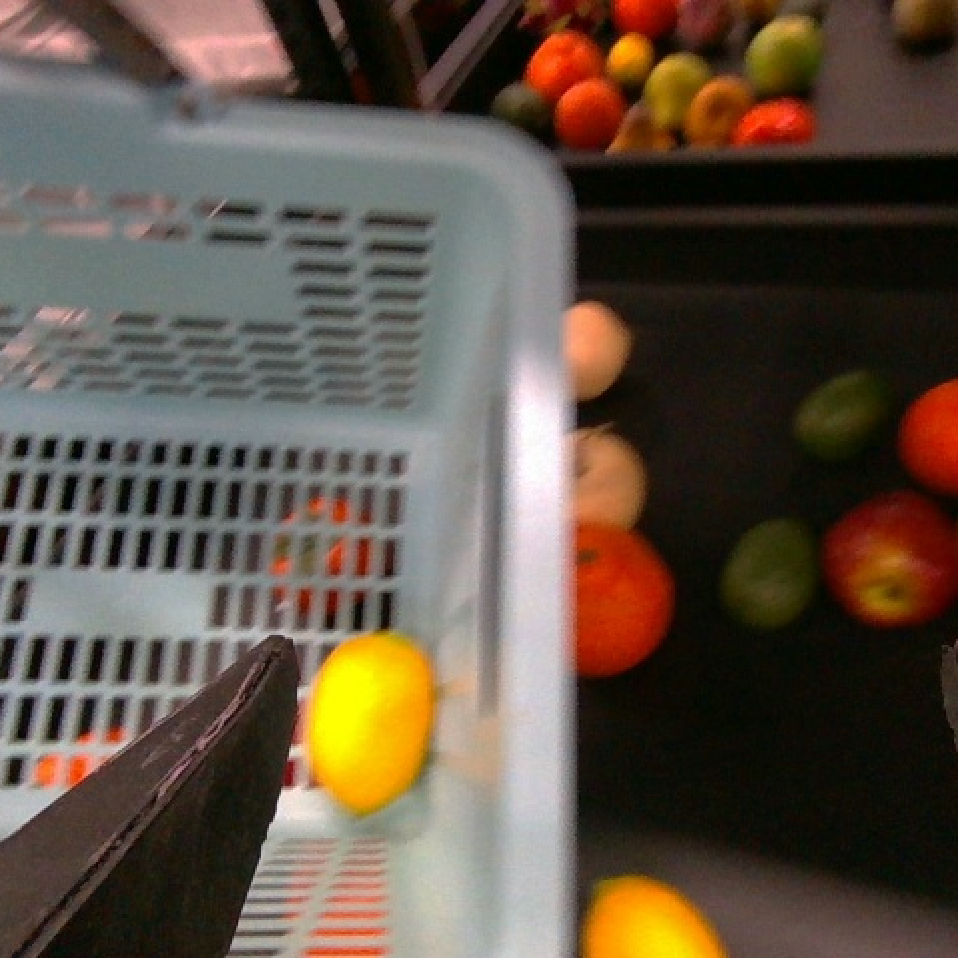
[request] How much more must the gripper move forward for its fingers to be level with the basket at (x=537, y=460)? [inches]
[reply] Still 4.5 in.
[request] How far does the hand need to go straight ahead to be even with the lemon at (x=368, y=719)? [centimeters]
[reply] About 15.5 cm, forward only.
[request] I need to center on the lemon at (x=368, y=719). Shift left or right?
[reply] Left for the lemon at (x=368, y=719).
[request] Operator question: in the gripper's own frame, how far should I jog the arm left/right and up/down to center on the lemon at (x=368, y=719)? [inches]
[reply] Move the gripper 3.2 in to the left and 6.8 in down.
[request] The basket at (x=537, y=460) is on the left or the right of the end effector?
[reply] Hmm, left.
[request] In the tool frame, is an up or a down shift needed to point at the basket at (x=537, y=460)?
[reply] It's down.
